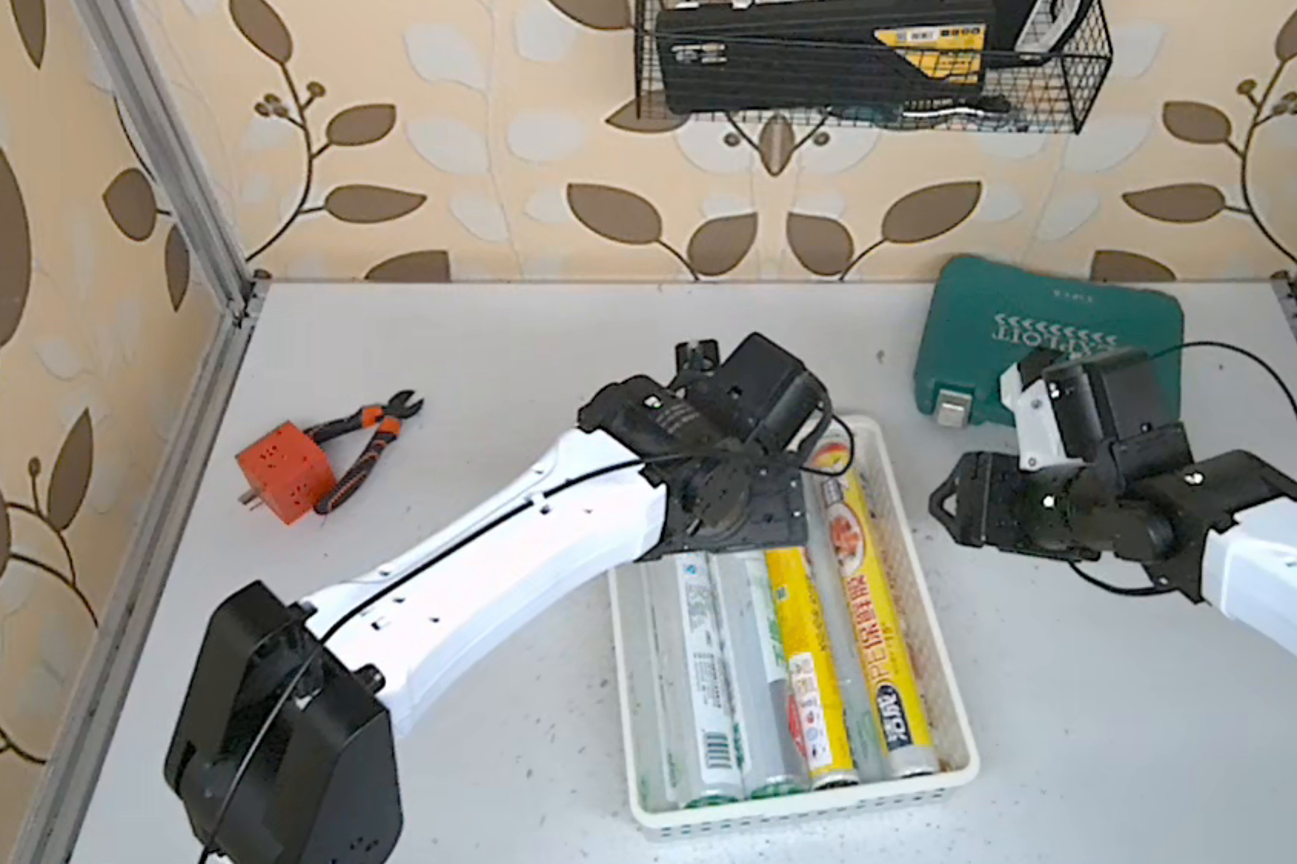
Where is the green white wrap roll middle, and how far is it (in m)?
(655, 671), 0.891 m
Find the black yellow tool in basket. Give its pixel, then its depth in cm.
(938, 36), 82.3 cm
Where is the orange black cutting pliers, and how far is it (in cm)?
(384, 422), 110.1 cm
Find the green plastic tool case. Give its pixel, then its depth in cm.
(978, 320), 115.5 cm
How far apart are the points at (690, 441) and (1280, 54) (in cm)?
78.2
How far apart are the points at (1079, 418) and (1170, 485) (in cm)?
8.2
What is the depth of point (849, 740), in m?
0.837
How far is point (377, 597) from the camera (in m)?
0.479
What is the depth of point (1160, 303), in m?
1.160
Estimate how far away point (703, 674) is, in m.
0.850
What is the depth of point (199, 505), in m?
1.063
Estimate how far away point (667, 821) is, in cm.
82.8
